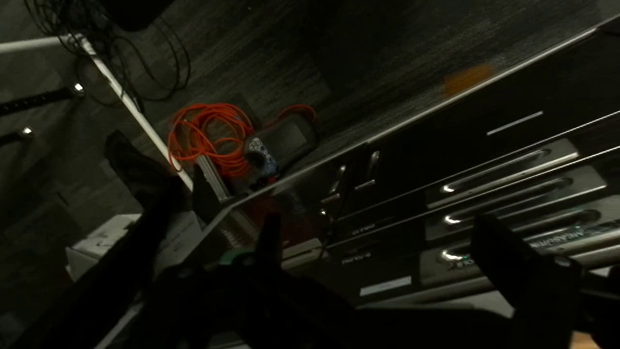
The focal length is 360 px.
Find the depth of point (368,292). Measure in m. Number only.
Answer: 0.437
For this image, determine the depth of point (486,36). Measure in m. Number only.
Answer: 1.029
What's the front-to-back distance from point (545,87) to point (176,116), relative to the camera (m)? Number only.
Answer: 0.775
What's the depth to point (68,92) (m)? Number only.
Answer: 1.497
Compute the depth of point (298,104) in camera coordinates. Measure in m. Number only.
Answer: 1.302
